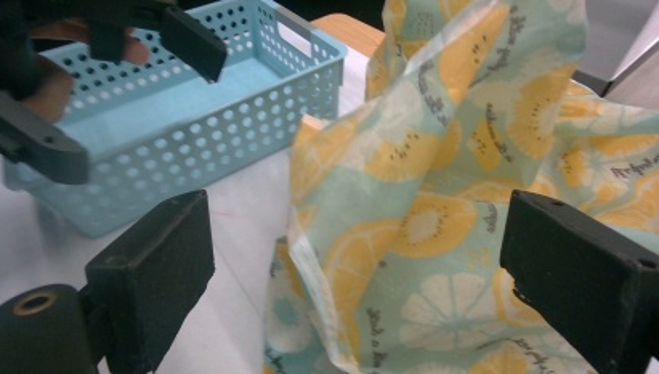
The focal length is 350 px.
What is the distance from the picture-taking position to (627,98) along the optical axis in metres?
1.403

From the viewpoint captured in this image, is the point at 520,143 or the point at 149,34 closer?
the point at 520,143

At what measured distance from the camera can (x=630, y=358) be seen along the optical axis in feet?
0.204

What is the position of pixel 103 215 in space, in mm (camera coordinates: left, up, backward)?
(190, -24, -288)

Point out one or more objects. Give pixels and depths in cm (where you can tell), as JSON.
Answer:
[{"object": "basket", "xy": [202, 116], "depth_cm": 27.7}, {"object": "cloth", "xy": [467, 195]}]

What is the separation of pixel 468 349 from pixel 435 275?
41 millimetres

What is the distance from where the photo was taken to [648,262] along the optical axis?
61 mm

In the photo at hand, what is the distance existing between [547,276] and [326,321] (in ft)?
0.249

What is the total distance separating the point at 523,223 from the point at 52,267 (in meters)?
0.348

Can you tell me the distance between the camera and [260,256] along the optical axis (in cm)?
28.3

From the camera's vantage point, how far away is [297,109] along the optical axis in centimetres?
33.5

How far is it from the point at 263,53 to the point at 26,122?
0.386 metres

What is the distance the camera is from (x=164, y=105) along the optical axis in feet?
1.398

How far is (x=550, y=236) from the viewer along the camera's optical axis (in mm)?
78

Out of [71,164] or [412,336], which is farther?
[412,336]

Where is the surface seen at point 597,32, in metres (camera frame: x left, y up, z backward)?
(-1.027, 0.590, -1.342)

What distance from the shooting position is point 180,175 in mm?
307

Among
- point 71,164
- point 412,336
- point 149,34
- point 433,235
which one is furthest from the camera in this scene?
point 149,34
